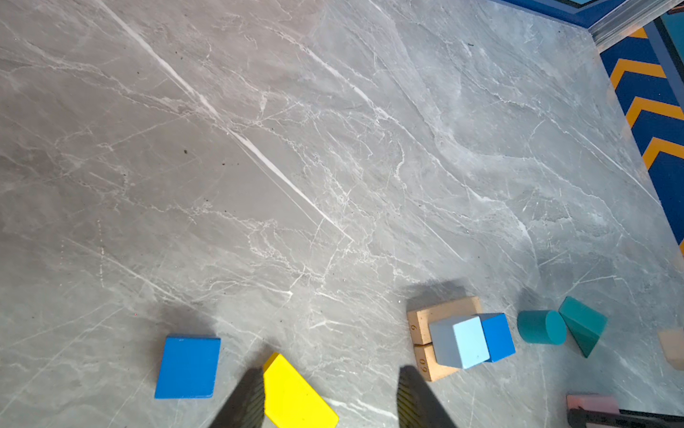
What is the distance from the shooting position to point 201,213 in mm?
233

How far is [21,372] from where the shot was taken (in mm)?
173

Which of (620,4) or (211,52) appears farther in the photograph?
(620,4)

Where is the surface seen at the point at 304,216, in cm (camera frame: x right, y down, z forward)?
(-3.2, 0.1, 26.8)

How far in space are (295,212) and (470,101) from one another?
0.914ft

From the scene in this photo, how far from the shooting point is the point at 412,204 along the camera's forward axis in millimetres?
323

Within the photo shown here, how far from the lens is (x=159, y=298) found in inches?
8.22

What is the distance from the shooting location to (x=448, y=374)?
27.4 cm

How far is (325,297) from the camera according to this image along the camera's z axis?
259 millimetres

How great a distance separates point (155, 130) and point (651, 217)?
0.710 metres

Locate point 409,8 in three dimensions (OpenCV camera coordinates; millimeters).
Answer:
(85, -244, 402)

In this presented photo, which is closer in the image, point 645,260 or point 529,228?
point 529,228

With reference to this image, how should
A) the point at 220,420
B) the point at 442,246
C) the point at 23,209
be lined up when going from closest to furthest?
1. the point at 220,420
2. the point at 23,209
3. the point at 442,246

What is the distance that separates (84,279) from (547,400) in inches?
16.29

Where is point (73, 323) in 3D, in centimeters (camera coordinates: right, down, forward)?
(-15.9, 6.0, 18.7)

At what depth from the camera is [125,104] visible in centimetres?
22.8

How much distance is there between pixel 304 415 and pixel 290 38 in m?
0.301

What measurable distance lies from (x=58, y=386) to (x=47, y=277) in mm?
58

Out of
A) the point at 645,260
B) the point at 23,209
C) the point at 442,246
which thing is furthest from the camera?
the point at 645,260

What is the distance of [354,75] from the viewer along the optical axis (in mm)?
333

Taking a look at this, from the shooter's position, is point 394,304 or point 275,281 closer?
point 275,281

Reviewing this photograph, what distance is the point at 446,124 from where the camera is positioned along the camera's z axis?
376 millimetres

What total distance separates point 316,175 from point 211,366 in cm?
15.9
